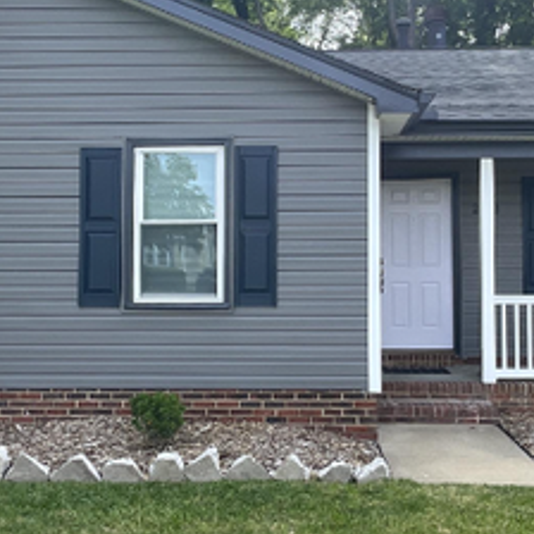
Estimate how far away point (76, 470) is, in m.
5.24
